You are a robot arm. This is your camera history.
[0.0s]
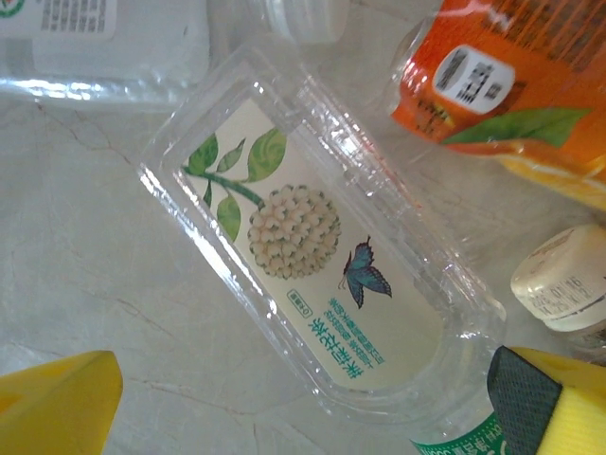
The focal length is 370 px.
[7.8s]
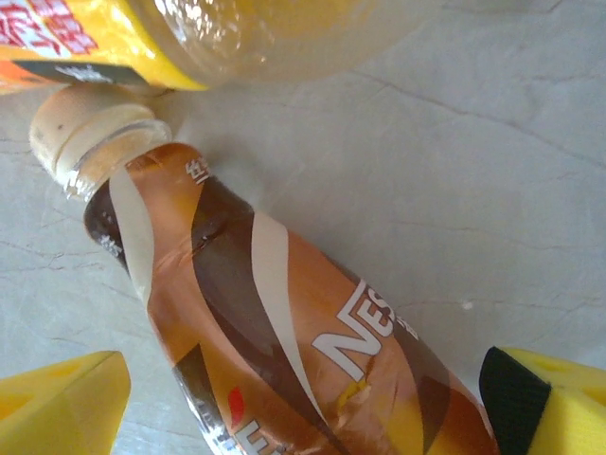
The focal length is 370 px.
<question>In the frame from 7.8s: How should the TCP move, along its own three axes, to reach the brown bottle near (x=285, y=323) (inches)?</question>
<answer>0.2 inches to the left; 0.9 inches up; 0.3 inches back</answer>
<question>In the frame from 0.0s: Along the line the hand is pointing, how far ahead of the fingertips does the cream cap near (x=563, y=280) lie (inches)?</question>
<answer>Approximately 0.8 inches</answer>
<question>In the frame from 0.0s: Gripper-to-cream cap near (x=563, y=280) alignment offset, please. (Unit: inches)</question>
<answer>3.0 inches to the right; 0.5 inches up</answer>
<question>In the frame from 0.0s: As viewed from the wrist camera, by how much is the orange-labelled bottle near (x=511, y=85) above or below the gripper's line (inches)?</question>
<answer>2.6 inches up</answer>
